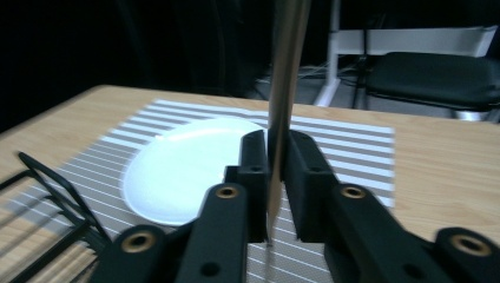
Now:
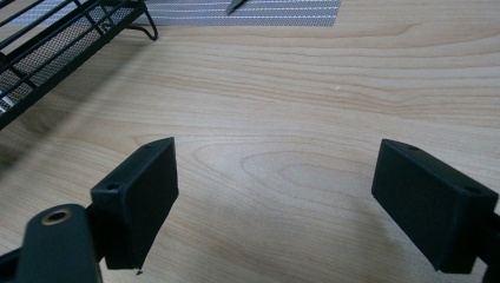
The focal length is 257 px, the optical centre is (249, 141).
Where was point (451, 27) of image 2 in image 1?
out of view
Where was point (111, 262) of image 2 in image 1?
on the gripper
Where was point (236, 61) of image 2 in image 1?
out of view
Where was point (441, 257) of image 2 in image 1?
on the gripper
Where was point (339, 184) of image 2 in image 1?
out of view
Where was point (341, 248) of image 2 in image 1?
out of view
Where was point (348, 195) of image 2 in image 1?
out of view
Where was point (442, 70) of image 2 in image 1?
out of view
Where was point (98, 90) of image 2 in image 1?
out of view
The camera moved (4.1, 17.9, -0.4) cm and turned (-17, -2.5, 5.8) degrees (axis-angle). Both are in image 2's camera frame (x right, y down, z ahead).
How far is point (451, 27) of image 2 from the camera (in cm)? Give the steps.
Same point in image 1: out of view, so can't triangulate
Depth by eye ≈ 16.1 cm
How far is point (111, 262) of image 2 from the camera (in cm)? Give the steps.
Same point in image 1: it moves with the camera, so can't triangulate
Depth by eye ≈ 6.5 cm
